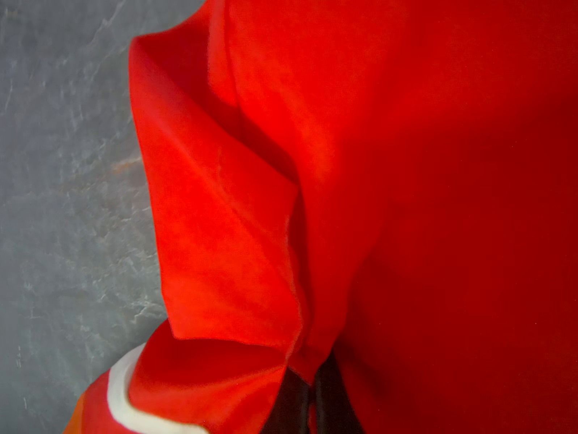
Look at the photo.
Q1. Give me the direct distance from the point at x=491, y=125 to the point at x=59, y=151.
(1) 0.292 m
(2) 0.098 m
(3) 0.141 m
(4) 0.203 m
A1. (1)

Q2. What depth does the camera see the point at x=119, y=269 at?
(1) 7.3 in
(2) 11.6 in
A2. (1)

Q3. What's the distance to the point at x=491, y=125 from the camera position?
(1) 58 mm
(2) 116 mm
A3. (1)

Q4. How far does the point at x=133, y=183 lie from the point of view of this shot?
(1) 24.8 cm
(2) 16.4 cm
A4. (2)

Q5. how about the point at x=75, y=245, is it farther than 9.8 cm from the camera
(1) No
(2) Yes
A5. (2)

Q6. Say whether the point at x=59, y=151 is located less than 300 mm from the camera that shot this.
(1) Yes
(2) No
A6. (1)

